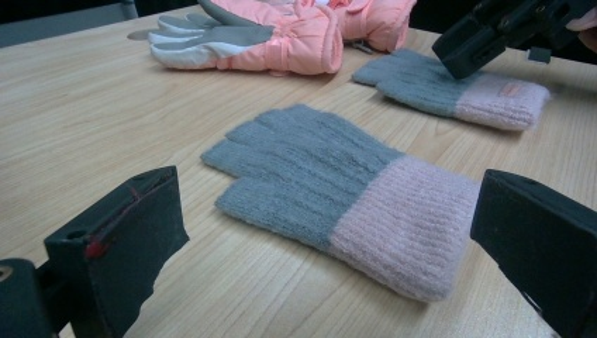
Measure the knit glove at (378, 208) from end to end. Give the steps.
Physical size ≈ 15.2 cm
Opposite edges: (227, 139), (463, 248)
Apparent size = sqrt((463 - 227)^2 + (248 - 139)^2) = 260 px
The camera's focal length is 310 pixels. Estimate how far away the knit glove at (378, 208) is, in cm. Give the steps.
Depth = focal length * physical size / apparent size = 310 * 15.2 / 260 = 18.1 cm
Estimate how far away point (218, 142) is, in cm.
20.8
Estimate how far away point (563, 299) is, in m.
0.063
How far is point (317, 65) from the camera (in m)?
0.275
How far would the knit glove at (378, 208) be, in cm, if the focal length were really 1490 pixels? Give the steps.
Depth = focal length * physical size / apparent size = 1490 * 15.2 / 260 = 87.1 cm
